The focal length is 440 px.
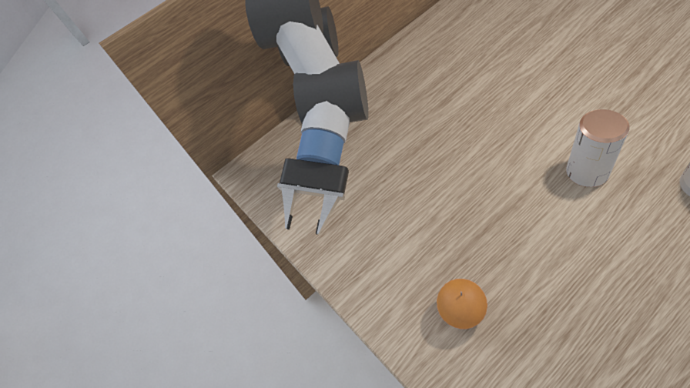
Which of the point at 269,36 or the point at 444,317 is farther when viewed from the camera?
the point at 269,36

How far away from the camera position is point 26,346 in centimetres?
169.7

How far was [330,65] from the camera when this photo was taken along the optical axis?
2.166 ft

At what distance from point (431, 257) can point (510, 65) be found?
0.476 meters

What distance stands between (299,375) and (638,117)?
115.3 centimetres

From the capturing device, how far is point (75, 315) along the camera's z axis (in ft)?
5.665

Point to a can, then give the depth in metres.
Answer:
(597, 147), 0.656 metres

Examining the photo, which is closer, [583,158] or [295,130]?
[583,158]

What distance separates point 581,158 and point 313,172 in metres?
0.421

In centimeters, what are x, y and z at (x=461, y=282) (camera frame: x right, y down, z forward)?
(16.7, 12.7, 63.2)

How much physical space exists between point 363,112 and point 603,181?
0.413m

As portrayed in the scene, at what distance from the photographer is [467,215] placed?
0.759 meters

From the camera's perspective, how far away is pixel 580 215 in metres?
0.713

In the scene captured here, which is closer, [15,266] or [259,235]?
[259,235]

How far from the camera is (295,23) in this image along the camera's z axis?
661 mm

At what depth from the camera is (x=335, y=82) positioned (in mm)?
642

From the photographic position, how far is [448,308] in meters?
0.619

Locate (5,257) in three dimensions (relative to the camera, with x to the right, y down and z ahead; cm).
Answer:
(-153.1, 28.6, 199.2)
